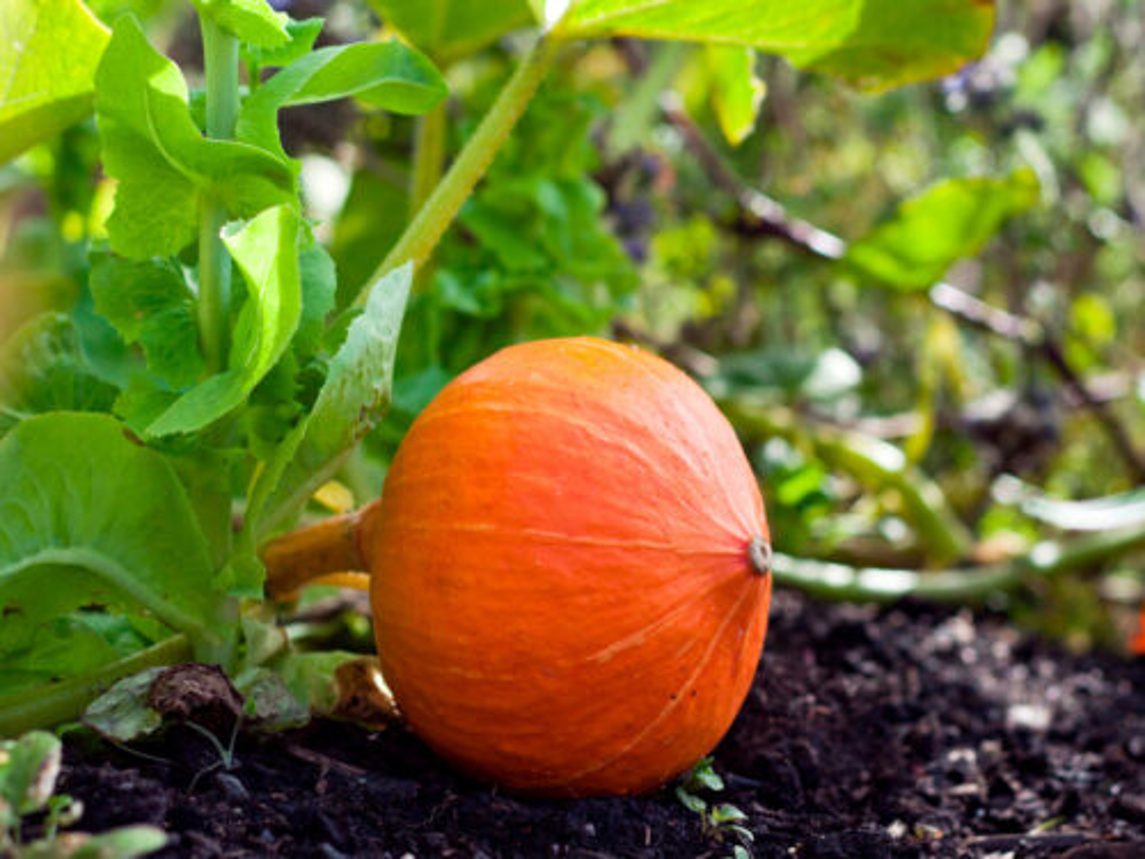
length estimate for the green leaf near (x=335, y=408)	122 mm
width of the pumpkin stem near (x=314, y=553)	28 mm
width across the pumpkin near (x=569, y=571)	174 mm
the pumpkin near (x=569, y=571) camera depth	719 mm
